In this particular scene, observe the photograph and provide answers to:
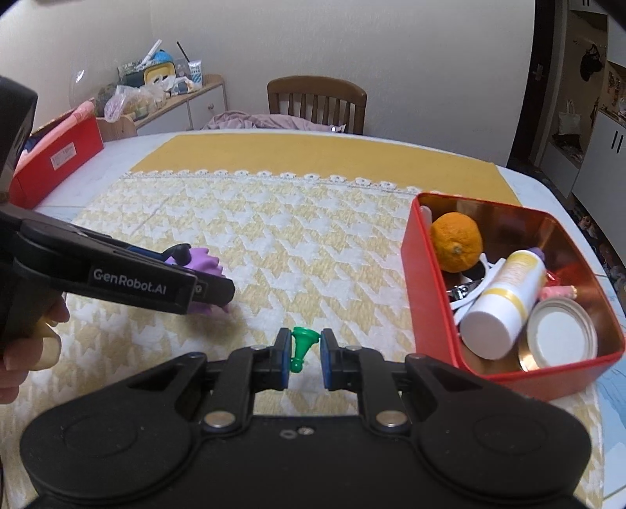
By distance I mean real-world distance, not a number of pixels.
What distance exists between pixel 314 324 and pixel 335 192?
0.657 ft

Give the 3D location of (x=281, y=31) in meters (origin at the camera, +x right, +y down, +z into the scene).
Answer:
(-0.102, -0.930, 0.863)

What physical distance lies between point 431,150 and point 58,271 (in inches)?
22.00

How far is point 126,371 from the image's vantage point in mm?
194

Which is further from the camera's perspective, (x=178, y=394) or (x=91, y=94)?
(x=91, y=94)

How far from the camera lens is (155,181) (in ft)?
1.370

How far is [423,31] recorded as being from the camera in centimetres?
76.0

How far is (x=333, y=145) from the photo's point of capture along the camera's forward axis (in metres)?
0.477

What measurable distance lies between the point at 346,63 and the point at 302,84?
0.640 feet

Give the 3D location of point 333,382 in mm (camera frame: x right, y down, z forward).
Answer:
(9, 41, 97)

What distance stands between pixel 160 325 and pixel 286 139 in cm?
40.8

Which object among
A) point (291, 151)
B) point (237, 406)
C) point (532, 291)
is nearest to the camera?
point (237, 406)

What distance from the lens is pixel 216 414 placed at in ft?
0.186

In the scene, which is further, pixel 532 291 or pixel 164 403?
pixel 532 291

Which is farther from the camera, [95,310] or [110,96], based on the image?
[110,96]

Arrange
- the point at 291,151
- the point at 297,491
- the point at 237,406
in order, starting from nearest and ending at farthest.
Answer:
1. the point at 297,491
2. the point at 237,406
3. the point at 291,151

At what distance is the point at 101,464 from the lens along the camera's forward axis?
34mm

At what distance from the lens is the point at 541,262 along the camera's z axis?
0.657 feet

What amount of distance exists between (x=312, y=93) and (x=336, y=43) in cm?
23.8

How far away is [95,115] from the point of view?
53.1cm

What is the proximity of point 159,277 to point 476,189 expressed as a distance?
0.436 metres

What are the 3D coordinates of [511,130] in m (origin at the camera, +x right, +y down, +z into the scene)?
(0.891, -0.596, 0.935)

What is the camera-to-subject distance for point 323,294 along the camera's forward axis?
0.251m
